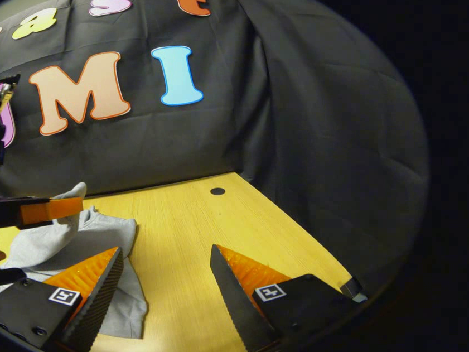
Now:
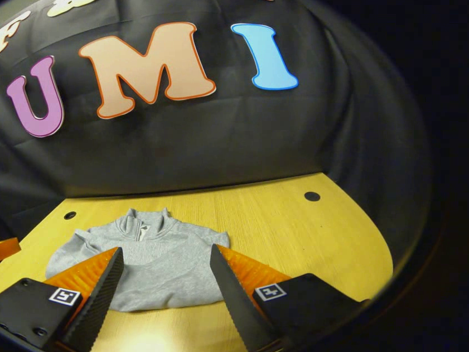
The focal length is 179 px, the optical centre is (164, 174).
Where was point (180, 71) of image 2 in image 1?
[103, 95]
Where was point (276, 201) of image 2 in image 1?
[183, 195]
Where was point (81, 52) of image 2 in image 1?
[30, 79]
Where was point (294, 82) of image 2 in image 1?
[199, 96]
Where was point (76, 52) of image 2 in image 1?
[27, 78]
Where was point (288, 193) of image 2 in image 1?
[196, 191]
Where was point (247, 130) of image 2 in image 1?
[156, 140]
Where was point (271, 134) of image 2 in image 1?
[178, 141]
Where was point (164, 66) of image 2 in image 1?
[91, 92]
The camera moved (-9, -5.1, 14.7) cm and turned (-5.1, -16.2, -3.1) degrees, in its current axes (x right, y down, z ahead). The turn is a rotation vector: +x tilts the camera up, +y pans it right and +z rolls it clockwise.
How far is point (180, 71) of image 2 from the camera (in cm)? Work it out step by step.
Match in image 1: (103, 95)
Lens distortion: too large to triangulate
Depth ≈ 44.7 cm
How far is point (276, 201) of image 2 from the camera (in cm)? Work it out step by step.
Match in image 1: (183, 195)
Lens distortion: too large to triangulate
Depth ≈ 44.3 cm
